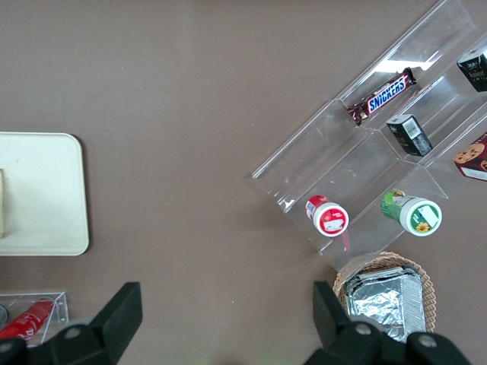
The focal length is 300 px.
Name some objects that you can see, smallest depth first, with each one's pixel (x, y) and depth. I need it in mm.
1. green white canister: [420, 217]; 416 mm
2. red white canister: [329, 218]; 438 mm
3. small black box: [405, 128]; 464 mm
4. chocolate candy bar: [396, 85]; 542 mm
5. silver foil package: [393, 298]; 593 mm
6. clear plastic bin: [314, 149]; 612 mm
7. clear plastic organizer: [338, 159]; 615 mm

